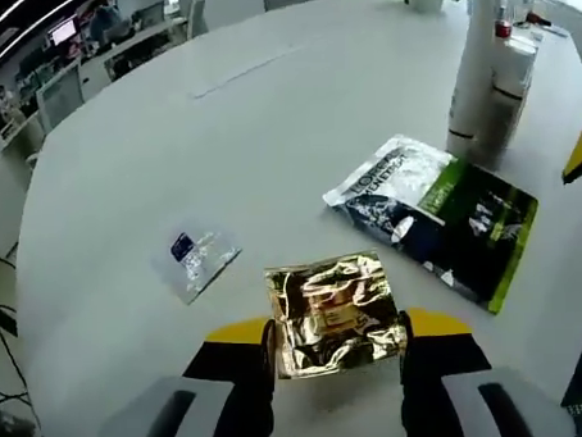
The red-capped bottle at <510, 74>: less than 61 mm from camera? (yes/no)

no

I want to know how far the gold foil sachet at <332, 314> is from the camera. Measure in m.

~0.119 m

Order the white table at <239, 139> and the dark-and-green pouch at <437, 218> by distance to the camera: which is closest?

the dark-and-green pouch

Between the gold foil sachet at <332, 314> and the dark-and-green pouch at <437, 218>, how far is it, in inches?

~4.7 in

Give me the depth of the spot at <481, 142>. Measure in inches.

~7.4 in

